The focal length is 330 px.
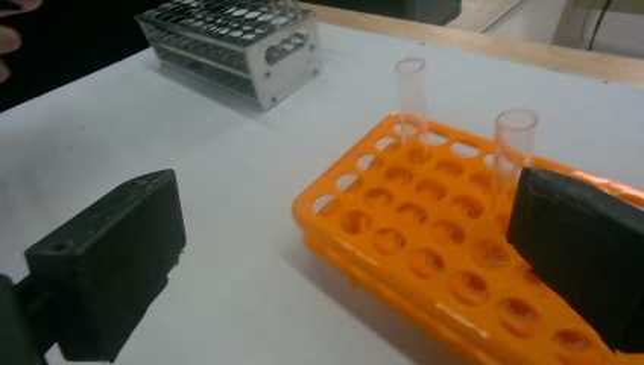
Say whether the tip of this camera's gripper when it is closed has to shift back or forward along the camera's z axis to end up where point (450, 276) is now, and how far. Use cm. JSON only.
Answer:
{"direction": "forward", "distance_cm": 4.6}

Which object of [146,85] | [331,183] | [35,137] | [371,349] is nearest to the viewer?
[371,349]

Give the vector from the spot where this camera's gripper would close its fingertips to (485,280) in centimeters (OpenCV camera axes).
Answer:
(6.8, 4.0, 4.2)

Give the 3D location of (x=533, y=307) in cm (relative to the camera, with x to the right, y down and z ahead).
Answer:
(9.2, 5.5, 14.3)

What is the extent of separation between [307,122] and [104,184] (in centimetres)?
20.9

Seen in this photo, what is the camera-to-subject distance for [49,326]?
0.06 m

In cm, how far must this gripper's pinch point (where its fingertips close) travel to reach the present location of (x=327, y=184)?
10.0

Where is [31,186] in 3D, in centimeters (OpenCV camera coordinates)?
(-29.5, 0.4, 33.3)

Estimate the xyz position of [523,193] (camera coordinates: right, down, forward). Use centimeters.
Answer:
(4.7, 0.3, 7.6)

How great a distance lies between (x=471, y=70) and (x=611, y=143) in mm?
155

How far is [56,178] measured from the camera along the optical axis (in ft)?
1.10

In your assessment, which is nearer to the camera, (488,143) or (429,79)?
(488,143)

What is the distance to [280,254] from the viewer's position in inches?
9.36

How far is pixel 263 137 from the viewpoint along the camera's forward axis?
338mm

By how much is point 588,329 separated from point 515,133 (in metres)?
0.09

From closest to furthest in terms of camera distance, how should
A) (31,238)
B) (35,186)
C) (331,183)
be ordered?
(331,183) → (31,238) → (35,186)

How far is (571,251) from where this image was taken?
68mm

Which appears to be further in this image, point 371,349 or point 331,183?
point 331,183

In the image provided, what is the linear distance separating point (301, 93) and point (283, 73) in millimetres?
33

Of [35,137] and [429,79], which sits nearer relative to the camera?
[429,79]

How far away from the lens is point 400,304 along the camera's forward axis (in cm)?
17.7

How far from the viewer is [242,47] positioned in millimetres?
319

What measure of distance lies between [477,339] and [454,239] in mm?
49

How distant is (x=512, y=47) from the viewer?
0.43 metres

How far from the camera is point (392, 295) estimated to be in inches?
7.01

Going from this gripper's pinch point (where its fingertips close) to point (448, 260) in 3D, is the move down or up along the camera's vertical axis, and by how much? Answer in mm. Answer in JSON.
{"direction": "down", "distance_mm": 32}

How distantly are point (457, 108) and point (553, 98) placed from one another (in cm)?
9.1
